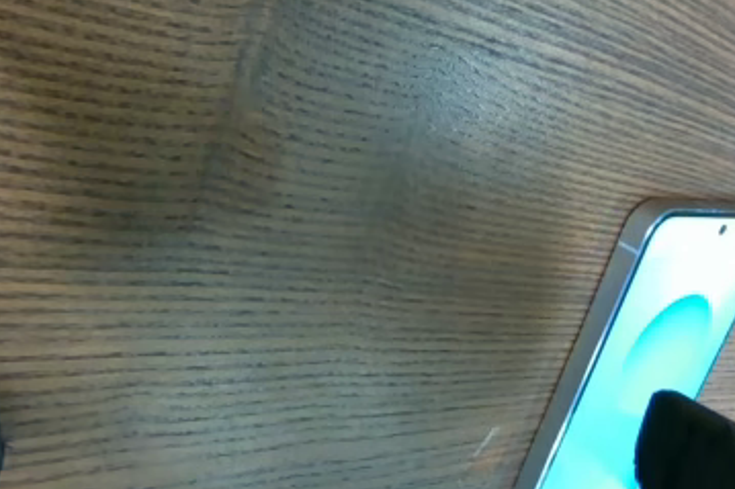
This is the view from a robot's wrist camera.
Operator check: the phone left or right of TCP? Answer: Right.
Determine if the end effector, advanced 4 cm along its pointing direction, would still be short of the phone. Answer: Yes.
